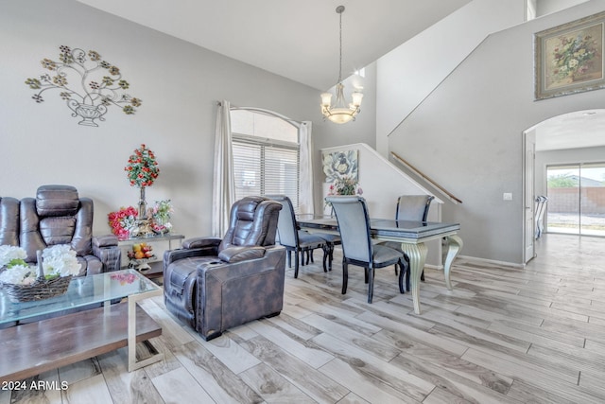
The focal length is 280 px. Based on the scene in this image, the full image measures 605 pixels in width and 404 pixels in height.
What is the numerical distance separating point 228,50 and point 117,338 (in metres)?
4.36

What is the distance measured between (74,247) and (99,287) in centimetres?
133

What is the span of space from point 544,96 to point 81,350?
6.31 meters

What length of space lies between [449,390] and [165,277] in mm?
2455

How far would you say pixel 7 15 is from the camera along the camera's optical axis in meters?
3.01

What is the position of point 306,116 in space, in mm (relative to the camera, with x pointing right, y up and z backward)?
(91, 1826, -5973)

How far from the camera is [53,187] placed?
10.0 ft

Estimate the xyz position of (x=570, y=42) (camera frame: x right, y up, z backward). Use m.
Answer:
(4.00, 2.38, -4.15)

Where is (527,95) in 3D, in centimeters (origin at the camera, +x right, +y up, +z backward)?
(365, 173, -452)

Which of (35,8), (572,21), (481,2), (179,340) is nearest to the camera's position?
(179,340)

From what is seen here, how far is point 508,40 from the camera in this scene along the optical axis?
4691 millimetres

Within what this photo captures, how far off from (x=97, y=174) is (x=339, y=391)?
3.70 m

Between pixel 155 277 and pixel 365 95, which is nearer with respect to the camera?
pixel 155 277

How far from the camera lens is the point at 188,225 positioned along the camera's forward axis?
4.31m

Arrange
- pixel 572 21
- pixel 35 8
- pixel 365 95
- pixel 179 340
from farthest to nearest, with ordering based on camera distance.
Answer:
pixel 365 95 > pixel 572 21 > pixel 35 8 > pixel 179 340

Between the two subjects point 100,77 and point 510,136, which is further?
point 510,136

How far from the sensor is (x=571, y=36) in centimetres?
414

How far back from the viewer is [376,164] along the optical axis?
5.09m

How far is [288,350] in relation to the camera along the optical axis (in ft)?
6.83

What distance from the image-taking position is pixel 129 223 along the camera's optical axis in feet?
11.4

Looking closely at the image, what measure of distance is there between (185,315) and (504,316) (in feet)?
9.67

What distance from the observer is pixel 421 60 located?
6.43 meters

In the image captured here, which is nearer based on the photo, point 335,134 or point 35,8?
point 35,8
